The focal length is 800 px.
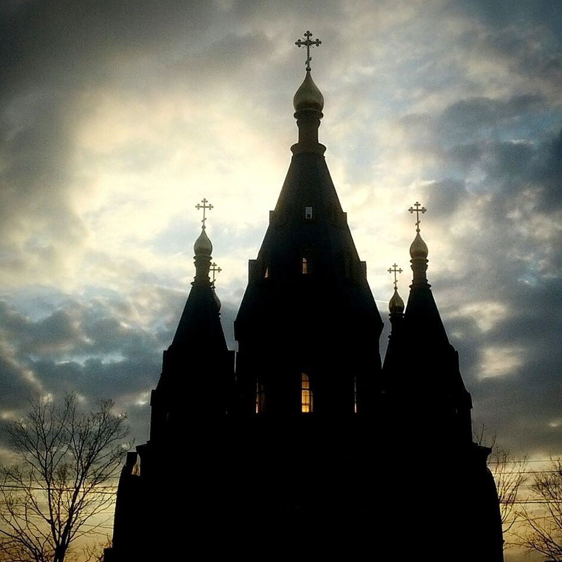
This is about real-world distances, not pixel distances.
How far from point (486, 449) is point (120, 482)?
1211cm

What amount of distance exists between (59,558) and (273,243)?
11.6 meters

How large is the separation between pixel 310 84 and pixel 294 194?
166 inches

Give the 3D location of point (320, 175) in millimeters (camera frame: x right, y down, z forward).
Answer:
(1334, -3541, 27089)

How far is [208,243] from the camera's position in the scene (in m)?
31.1

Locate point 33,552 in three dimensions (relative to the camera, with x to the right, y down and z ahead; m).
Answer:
(-7.26, 7.97, 23.49)

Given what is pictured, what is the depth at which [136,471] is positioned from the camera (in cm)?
2761

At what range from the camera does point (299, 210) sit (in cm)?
2629

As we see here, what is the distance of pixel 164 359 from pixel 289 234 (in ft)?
20.6

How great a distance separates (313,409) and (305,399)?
427 mm

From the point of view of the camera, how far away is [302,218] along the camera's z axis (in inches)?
1030

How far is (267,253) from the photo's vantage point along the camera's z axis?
26.1 m

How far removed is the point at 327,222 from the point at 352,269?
176 cm

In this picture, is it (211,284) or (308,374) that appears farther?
(211,284)

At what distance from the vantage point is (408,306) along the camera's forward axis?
29.7m

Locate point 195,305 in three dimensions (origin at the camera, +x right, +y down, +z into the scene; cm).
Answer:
(-304, 86, 2855)

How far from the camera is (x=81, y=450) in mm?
24876

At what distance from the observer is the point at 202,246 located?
30.8 meters

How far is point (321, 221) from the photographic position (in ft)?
85.7
